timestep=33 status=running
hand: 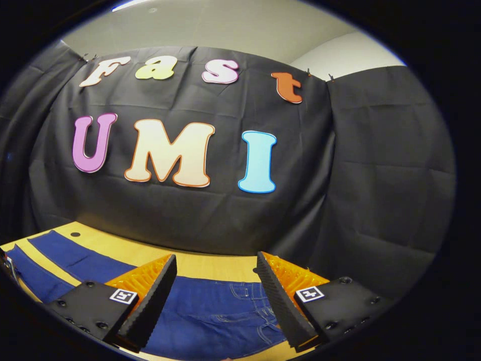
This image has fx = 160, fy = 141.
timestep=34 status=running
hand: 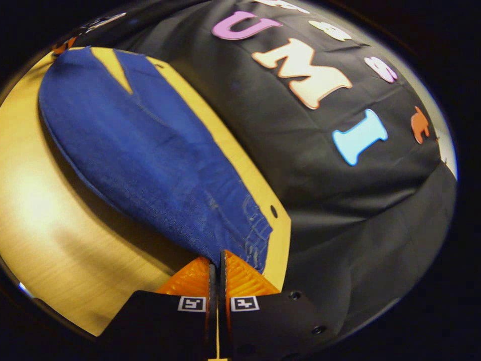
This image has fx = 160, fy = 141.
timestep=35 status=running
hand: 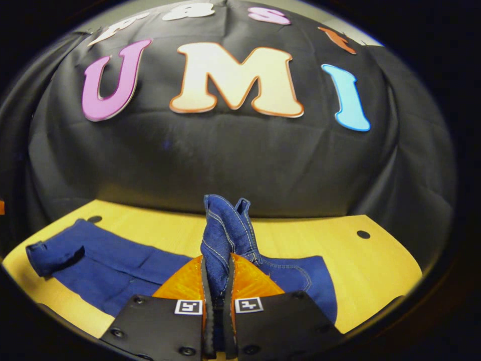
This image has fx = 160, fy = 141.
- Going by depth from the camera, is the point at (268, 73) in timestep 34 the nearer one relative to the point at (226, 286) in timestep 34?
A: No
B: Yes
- A
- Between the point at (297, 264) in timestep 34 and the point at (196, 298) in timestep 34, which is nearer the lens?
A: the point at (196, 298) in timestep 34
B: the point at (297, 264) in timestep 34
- A
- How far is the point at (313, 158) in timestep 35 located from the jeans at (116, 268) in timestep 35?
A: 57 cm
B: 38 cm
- A
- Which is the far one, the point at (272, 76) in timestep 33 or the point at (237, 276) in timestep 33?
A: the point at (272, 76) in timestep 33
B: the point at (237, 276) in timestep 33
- A
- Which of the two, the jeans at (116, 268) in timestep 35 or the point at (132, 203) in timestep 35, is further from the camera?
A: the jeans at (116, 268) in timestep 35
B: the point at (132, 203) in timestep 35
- B
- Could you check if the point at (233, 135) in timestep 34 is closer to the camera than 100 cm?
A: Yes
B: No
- A
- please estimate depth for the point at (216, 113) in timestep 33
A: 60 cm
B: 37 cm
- A
